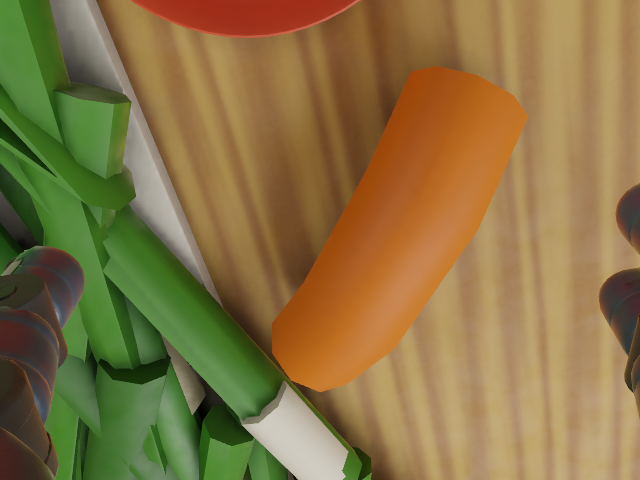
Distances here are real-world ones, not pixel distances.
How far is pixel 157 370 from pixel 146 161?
179mm

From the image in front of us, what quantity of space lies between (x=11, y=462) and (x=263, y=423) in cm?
41.3

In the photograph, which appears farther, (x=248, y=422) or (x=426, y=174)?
(x=248, y=422)

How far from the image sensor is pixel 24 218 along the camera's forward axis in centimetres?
41.2

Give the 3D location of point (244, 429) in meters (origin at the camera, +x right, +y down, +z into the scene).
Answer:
(-0.071, 0.178, 0.482)

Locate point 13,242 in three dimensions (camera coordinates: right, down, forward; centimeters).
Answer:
(-25.0, 0.2, 42.1)

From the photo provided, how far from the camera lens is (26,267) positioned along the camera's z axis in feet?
0.386

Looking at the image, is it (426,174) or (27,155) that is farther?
(27,155)

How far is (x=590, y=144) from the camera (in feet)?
1.371

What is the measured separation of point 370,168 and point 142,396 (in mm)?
270

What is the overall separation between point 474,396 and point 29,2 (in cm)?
51.1

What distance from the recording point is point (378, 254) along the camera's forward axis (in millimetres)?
342

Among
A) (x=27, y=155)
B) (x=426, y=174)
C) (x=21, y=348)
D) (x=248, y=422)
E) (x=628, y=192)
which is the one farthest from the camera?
(x=248, y=422)

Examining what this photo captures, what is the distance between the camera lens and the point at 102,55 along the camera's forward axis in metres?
0.383

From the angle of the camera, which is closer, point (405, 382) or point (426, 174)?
point (426, 174)

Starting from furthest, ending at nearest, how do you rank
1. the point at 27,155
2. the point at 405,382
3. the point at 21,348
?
the point at 405,382
the point at 27,155
the point at 21,348

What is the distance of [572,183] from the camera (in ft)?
1.419

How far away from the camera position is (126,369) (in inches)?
17.14

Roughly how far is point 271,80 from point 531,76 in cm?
20.1

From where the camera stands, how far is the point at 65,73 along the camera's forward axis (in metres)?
0.356

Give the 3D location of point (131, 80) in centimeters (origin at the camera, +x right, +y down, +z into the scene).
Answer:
(-15.0, -12.7, 40.8)

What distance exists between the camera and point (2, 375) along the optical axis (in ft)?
0.265

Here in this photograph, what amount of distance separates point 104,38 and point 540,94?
0.335m
